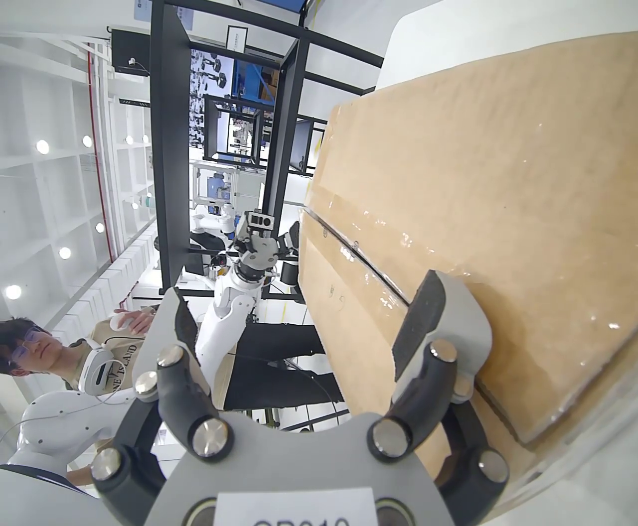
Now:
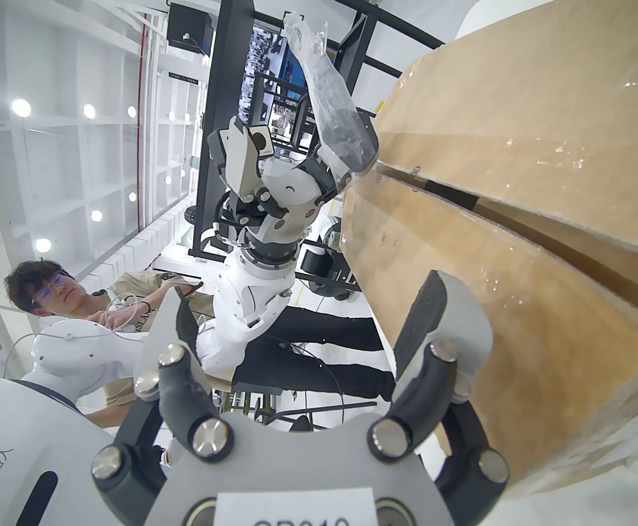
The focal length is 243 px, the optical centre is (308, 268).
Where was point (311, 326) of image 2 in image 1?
[297, 340]
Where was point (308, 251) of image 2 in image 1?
[285, 263]
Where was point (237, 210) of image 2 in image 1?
moved
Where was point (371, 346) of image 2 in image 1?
hidden
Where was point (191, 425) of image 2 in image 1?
on the gripper
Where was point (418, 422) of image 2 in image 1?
on the gripper
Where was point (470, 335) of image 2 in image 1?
on the gripper
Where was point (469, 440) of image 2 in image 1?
on the gripper
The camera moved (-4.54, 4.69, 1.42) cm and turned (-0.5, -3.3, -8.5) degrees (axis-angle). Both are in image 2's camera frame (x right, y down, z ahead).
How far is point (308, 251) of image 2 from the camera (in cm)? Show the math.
Same point in image 1: (285, 263)
Lens distortion: small
With the camera's turn undone = (285, 263) rotated by (0.5, 3.3, 8.5) degrees = (300, 259)
Shift in x = 300 - 308 = -8 px, too small to triangulate
Depth ≈ 159.5 cm
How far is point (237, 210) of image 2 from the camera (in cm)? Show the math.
Same point in image 1: it moved, so can't triangulate
Depth ≈ 19.6 cm
